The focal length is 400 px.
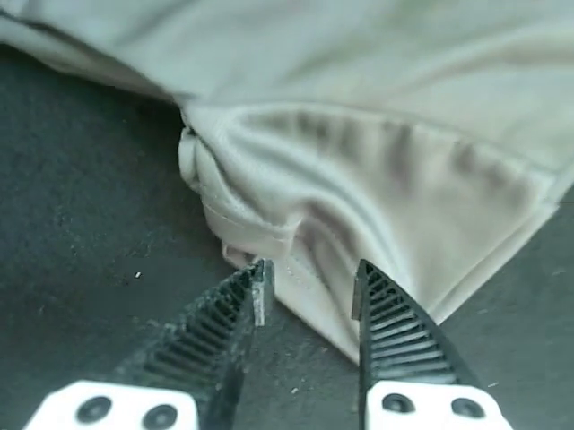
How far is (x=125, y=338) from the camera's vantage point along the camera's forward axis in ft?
0.551

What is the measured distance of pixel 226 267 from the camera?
16.3 centimetres

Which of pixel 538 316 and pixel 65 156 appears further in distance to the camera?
pixel 538 316

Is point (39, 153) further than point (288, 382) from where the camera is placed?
No

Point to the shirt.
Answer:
(377, 107)

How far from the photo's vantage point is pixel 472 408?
81 millimetres

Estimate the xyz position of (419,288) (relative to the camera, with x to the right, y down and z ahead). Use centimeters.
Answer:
(5.0, 3.0, 16.5)

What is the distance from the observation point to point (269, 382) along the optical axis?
0.179 m

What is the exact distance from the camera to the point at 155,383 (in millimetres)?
88

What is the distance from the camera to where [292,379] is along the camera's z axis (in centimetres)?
18.0

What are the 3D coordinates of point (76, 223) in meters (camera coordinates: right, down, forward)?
(-0.083, 0.003, 0.153)

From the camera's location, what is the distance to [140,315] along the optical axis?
0.166 meters

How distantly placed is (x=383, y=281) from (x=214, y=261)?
0.069 metres

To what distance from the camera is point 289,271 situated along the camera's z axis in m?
0.164

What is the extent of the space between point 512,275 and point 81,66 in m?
0.184

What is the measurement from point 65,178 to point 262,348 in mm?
102

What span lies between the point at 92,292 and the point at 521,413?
20.3 cm
